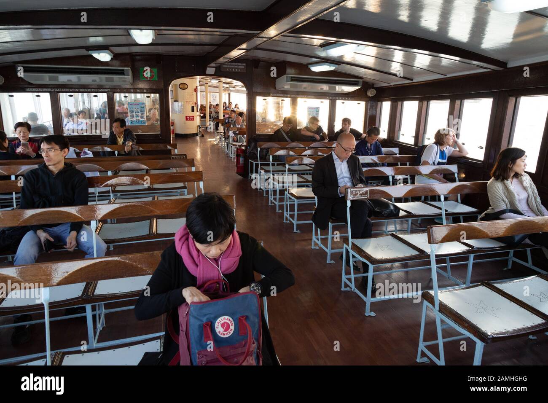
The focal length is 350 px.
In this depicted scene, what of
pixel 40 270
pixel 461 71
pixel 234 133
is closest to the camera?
pixel 40 270

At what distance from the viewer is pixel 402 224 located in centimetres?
560

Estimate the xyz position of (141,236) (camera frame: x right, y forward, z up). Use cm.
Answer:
(-123, 323, -33)

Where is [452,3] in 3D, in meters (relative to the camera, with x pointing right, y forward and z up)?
(1.57, 3.07, 1.74)

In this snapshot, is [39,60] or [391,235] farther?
[39,60]

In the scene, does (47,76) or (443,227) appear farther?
(47,76)

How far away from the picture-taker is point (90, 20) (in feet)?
11.9

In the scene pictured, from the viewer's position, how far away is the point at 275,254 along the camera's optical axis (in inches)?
168

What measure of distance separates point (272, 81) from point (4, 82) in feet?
18.7

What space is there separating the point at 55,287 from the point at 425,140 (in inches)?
278

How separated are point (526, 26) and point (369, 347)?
3418 millimetres

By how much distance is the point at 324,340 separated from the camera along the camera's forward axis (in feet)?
9.01

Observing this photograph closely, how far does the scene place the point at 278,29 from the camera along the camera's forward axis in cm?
363

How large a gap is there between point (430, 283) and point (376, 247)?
1.04 m

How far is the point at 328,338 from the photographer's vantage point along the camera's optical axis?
2.78 m

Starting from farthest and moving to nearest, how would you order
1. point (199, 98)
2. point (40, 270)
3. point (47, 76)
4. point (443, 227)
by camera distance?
point (199, 98) → point (47, 76) → point (443, 227) → point (40, 270)

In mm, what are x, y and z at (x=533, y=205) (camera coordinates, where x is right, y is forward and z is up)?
(2754, 3711, -43)

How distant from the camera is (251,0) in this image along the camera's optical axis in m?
3.45

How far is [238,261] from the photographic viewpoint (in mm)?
1714

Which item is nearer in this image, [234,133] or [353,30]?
[353,30]

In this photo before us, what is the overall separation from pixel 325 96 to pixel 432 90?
2.93m

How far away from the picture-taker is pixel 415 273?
12.9ft
